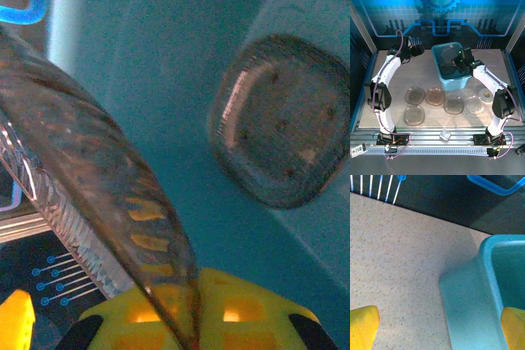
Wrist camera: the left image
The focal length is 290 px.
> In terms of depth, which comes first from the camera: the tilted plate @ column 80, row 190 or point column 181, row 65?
The tilted plate @ column 80, row 190.
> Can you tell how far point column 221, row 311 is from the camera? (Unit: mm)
Roughly 67 mm.
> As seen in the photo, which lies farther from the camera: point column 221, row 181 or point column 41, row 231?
Point column 41, row 231.
